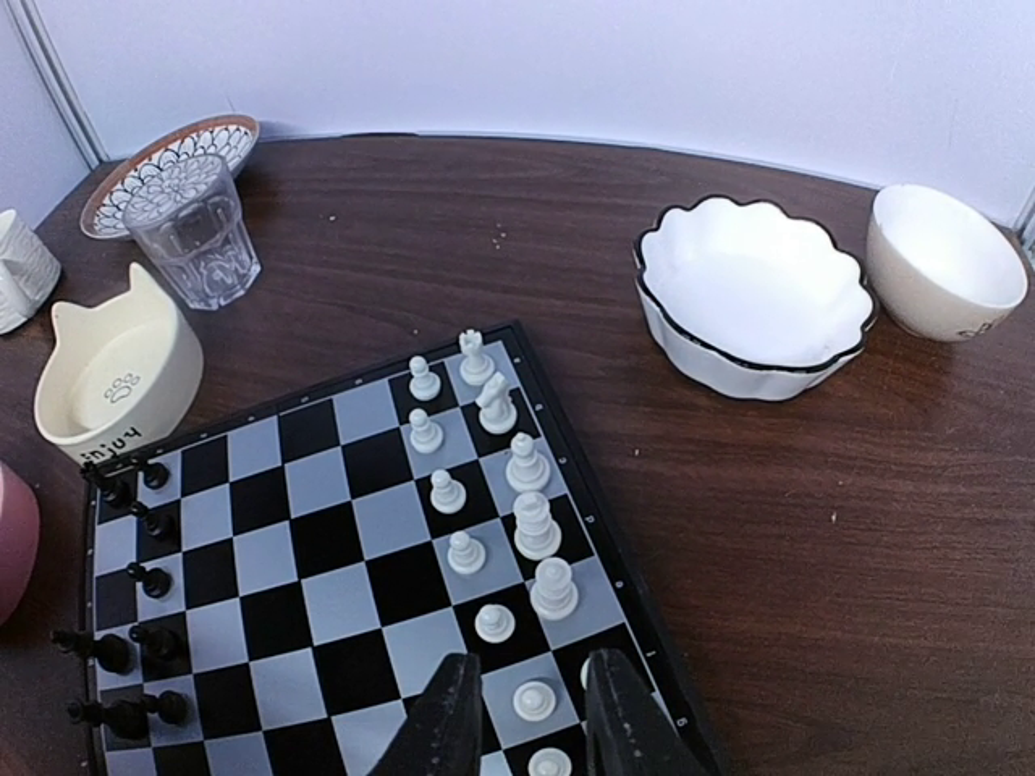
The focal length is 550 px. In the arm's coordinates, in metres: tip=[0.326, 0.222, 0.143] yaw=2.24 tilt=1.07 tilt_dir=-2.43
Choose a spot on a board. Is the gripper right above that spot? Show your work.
Board: pixel (317, 607)
Where the gripper would land: (559, 712)
Gap right in the image ≈ -0.103 m
Gap up in the image ≈ 0.042 m
Image right, in the arm's axes = (cos(yaw), sin(yaw)) = (cos(2.24), sin(2.24)) = (-0.620, 0.784)
Image up, in the arm's axes = (-sin(yaw), cos(yaw)) = (-0.784, -0.620)
Move = gap right · image right + gap up · image up = -0.103 · (-0.620, 0.784) + 0.042 · (-0.784, -0.620) = (0.031, -0.107) m
New position = tip + move = (0.326, 0.222) + (0.031, -0.107) = (0.357, 0.115) m
Length of the move = √(0.031² + (-0.107)²) = 0.111 m
Lined up (within 0.02 m)? 0.111 ≥ 0.02, so no
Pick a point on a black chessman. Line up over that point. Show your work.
Black chessman: pixel (156, 582)
Where the gripper would land: (559, 712)
Gap right in the image ≈ -0.192 m
Gap up in the image ≈ 0.043 m
Image right, in the arm's axes = (cos(yaw), sin(yaw)) = (cos(2.24), sin(2.24)) = (-0.620, 0.784)
Image up, in the arm's axes = (-sin(yaw), cos(yaw)) = (-0.784, -0.620)
Move = gap right · image right + gap up · image up = -0.192 · (-0.620, 0.784) + 0.043 · (-0.784, -0.620) = (0.085, -0.177) m
New position = tip + move = (0.326, 0.222) + (0.085, -0.177) = (0.411, 0.045) m
Length of the move = √(0.085² + (-0.177)²) = 0.196 m
Lined up already (within 0.02 m)? 0.196 ≥ 0.02, so no
